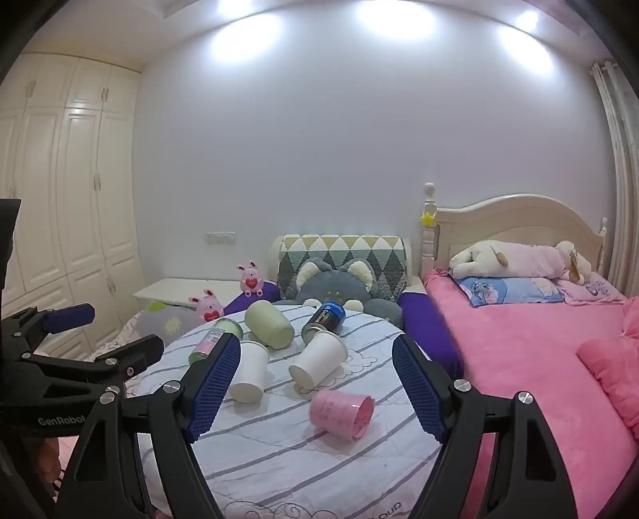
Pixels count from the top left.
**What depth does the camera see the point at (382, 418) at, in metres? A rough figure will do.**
approximately 0.29 m

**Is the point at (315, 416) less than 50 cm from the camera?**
yes

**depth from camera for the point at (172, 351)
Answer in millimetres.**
approximately 444 mm

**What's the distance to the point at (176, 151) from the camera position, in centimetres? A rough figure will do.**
approximately 138 cm

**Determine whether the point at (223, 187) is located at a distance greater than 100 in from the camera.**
no

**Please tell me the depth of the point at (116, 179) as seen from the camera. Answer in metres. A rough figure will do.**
approximately 1.38 m

